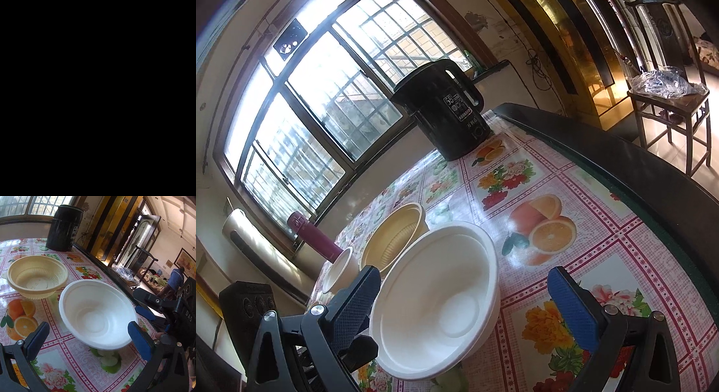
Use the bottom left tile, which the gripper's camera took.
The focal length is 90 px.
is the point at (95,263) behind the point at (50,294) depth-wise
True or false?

True

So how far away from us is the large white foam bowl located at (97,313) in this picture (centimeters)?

21 centimetres

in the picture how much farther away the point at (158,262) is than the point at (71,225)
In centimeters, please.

317 centimetres

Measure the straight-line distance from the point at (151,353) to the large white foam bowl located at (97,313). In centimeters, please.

16 centimetres

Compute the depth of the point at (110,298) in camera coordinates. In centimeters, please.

22 centimetres

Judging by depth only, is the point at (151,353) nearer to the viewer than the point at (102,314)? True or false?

True

